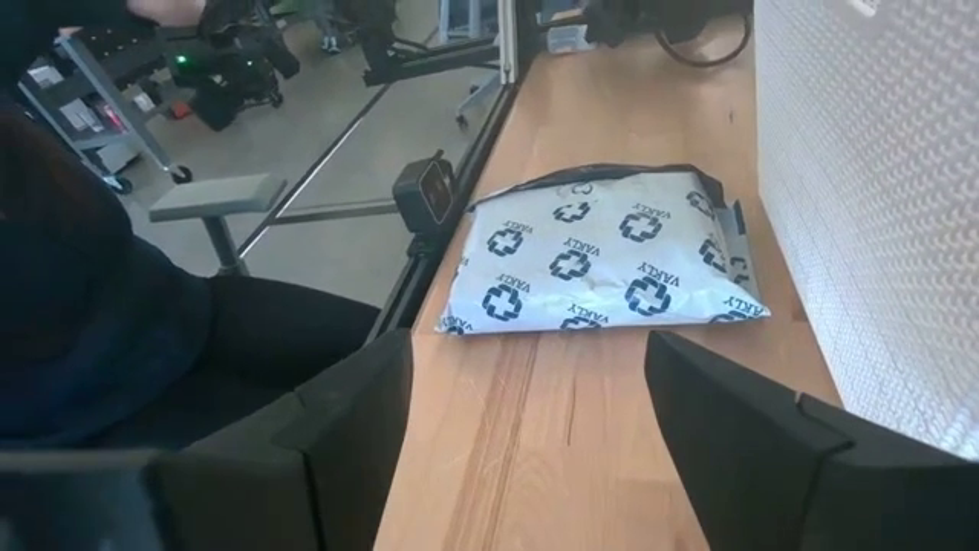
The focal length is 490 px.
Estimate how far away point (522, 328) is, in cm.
30.6
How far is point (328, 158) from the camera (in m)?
2.833
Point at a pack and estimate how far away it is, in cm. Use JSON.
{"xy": [604, 268], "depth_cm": 28.3}
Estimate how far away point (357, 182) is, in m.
2.461
